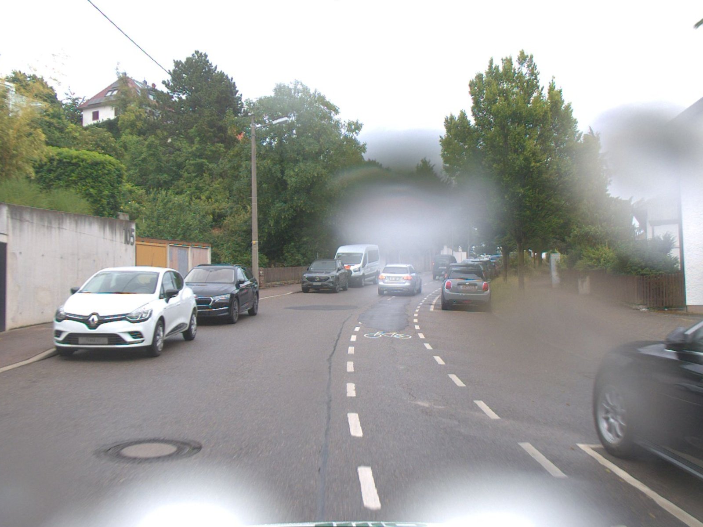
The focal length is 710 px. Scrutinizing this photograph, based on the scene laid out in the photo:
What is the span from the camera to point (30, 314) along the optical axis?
16.3m

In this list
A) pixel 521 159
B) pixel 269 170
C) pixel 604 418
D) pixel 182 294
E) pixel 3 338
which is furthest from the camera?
pixel 269 170

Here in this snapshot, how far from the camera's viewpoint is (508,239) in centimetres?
2799

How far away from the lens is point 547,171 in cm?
2494

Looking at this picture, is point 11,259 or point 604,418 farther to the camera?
point 11,259

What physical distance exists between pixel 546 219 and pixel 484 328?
32.3 ft

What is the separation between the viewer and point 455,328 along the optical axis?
19.1 metres

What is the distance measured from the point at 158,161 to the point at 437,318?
4305cm

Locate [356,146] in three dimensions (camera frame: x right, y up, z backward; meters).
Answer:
(0.30, 7.67, -48.75)

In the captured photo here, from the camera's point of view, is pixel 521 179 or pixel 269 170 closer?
pixel 521 179

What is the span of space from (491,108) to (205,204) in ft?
108

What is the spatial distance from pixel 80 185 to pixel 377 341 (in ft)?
39.9

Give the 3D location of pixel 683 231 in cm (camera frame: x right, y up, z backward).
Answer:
(1036, 96, -2239)

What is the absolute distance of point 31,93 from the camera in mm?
19169

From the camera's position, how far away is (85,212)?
21.3m

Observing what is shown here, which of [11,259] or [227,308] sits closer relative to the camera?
[11,259]

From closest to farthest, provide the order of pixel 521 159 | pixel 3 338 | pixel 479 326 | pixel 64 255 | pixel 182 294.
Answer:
pixel 182 294 → pixel 3 338 → pixel 64 255 → pixel 479 326 → pixel 521 159

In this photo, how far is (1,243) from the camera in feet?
49.5

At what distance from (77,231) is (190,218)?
3302 centimetres

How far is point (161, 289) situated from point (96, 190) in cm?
1110

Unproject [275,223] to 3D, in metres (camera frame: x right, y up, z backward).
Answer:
(-5.01, 2.51, -46.42)

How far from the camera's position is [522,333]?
1771cm

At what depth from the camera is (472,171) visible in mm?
25494
